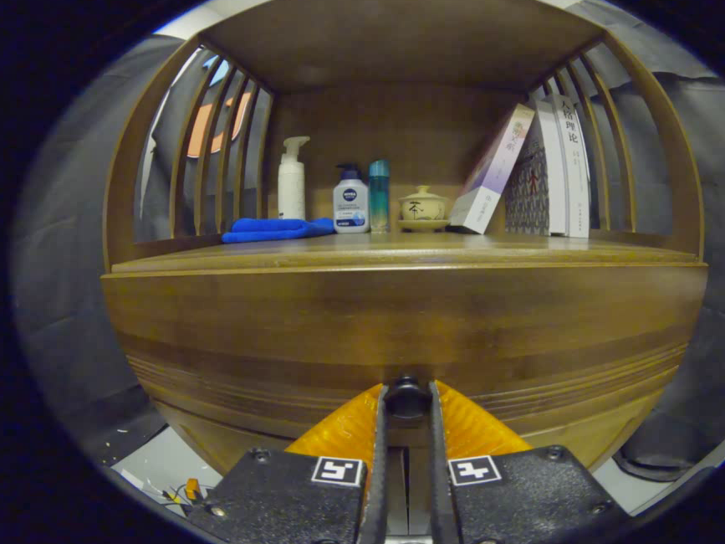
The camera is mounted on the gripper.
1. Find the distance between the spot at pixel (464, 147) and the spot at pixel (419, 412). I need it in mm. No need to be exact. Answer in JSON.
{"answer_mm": 493}
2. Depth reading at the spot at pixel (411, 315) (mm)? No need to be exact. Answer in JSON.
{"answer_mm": 132}
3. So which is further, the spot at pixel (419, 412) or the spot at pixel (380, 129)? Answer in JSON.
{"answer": "spot at pixel (380, 129)"}
